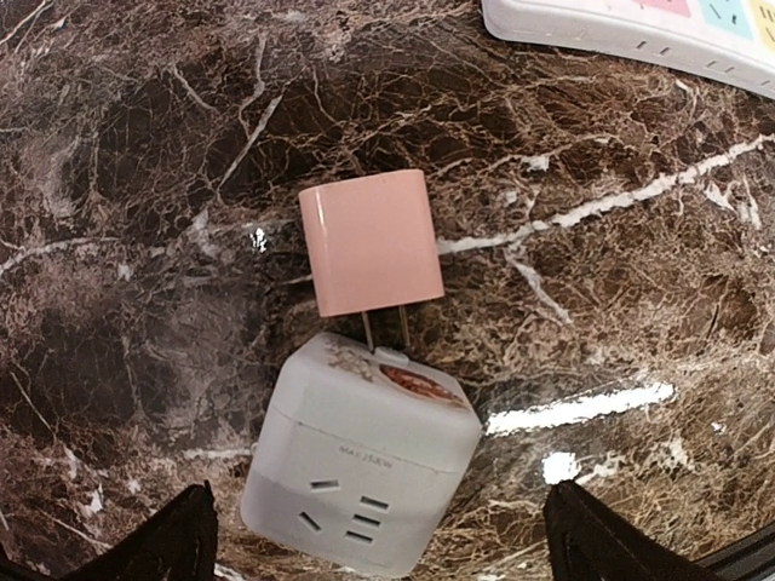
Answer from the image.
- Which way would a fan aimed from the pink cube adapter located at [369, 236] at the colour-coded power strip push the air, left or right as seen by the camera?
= right
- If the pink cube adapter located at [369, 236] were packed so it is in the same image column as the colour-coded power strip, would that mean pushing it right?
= yes
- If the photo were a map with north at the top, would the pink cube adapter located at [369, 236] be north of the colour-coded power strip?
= no
